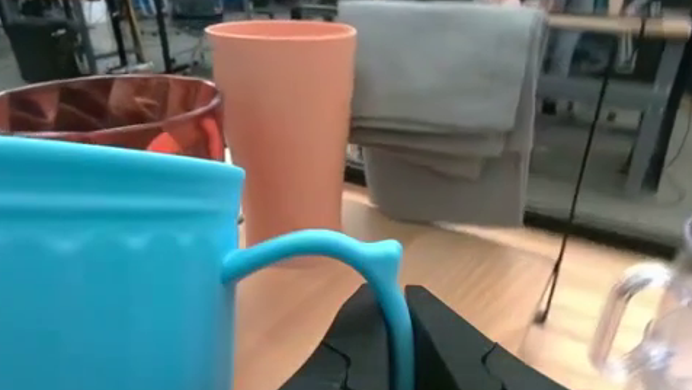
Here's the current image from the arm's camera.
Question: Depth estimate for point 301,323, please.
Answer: Point 301,323 has a depth from the camera of 0.245 m.

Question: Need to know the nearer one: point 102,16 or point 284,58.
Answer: Of point 102,16 and point 284,58, the shallower in depth is point 284,58.

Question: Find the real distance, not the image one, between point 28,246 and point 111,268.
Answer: Between point 28,246 and point 111,268, the distance is 0.011 m.

